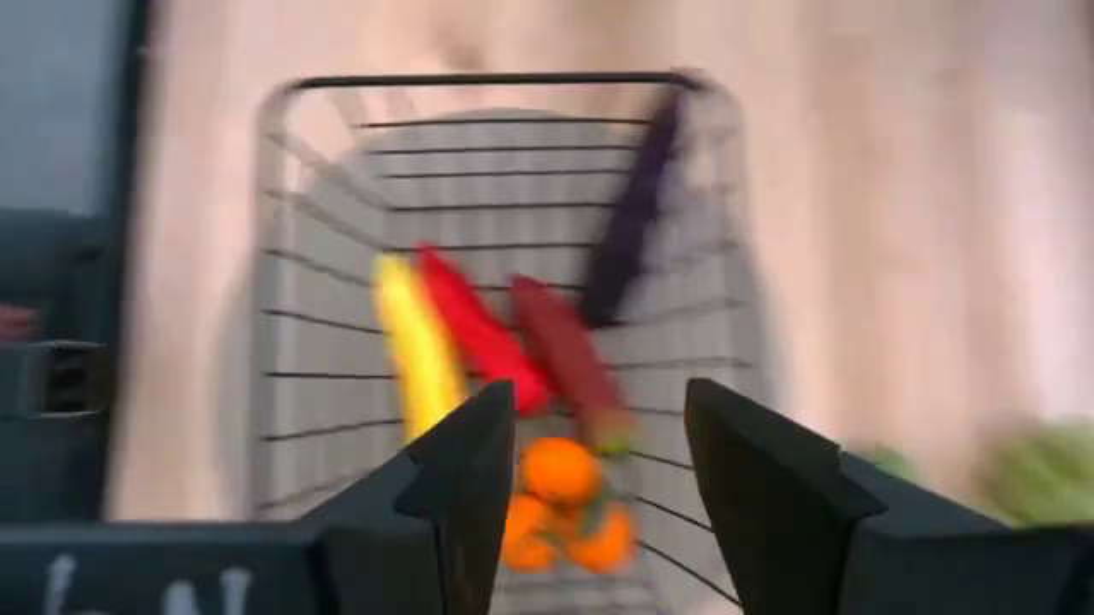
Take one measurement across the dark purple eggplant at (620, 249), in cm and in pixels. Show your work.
True span ≈ 12.6 cm
Edge pixels: (587, 323), (678, 125)
Span in pixels = sqrt((678 - 587)^2 + (323 - 125)^2) = 218 px
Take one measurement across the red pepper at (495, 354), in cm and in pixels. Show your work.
True span ≈ 11.5 cm
Edge pixels: (420, 266), (542, 409)
Span in pixels = sqrt((542 - 420)^2 + (409 - 266)^2) = 188 px
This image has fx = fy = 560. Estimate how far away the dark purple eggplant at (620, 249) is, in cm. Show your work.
Distance from the camera = focal length * true span / span in pixels = 560 * 12.6 / 218 = 32.4 cm
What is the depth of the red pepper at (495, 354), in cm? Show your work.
Distance from the camera = focal length * true span / span in pixels = 560 * 11.5 / 188 = 34.3 cm
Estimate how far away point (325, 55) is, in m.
0.392
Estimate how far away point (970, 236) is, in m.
0.399
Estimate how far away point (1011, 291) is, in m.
0.394
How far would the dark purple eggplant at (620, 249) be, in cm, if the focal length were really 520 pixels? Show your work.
Distance from the camera = focal length * true span / span in pixels = 520 * 12.6 / 218 = 30.1 cm
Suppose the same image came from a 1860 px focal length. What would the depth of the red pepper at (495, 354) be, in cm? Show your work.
Distance from the camera = focal length * true span / span in pixels = 1860 * 11.5 / 188 = 113.8 cm
